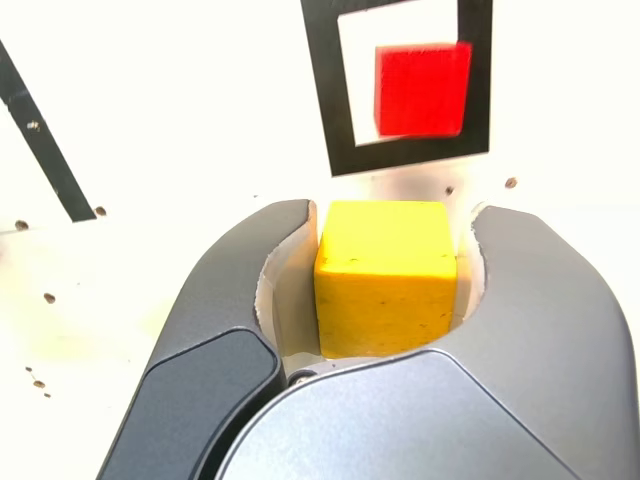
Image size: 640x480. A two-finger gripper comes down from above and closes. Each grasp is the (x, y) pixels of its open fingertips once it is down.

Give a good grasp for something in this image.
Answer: [[354, 86], [470, 82]]

